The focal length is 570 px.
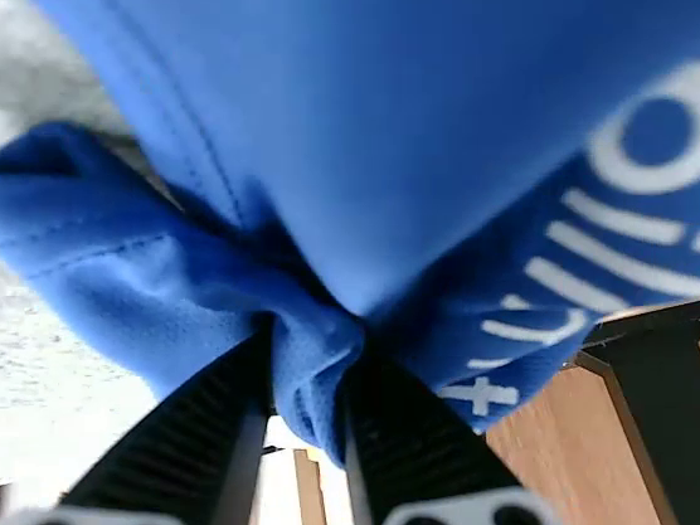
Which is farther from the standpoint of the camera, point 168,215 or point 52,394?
point 52,394

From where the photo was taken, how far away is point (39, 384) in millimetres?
193

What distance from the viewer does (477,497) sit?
0.259 ft

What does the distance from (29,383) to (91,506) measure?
133mm

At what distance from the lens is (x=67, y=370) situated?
0.187 m

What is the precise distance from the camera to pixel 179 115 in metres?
0.096

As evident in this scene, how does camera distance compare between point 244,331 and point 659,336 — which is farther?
point 659,336

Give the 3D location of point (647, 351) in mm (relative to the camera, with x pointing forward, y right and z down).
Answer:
(249, 125, 38)

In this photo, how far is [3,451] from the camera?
240mm

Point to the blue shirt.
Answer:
[442, 105]

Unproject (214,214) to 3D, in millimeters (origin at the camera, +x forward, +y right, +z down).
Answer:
(112, -27, -9)

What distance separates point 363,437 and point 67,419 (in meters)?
0.173

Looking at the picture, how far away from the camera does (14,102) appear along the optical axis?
97 millimetres

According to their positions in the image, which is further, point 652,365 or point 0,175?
point 652,365

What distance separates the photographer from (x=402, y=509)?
77 mm

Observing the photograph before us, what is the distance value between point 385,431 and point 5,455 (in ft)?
0.721

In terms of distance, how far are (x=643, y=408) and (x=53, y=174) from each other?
9.06 inches

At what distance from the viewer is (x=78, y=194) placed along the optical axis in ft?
0.341
